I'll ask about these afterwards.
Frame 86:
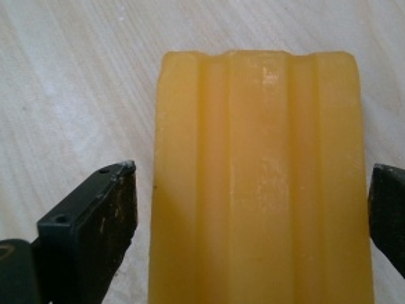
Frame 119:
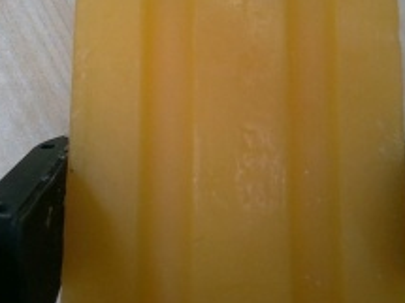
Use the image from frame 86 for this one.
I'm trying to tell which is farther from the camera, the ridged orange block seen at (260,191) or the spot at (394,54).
The spot at (394,54)
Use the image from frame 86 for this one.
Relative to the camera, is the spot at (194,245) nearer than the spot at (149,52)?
Yes
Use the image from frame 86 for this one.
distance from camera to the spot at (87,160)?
Approximately 13.6 centimeters
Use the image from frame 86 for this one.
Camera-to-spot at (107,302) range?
Approximately 12.7 centimeters
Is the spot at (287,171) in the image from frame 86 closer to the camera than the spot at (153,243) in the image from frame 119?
No
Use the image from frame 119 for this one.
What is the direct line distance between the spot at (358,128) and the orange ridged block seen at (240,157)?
Approximately 2.5 centimeters
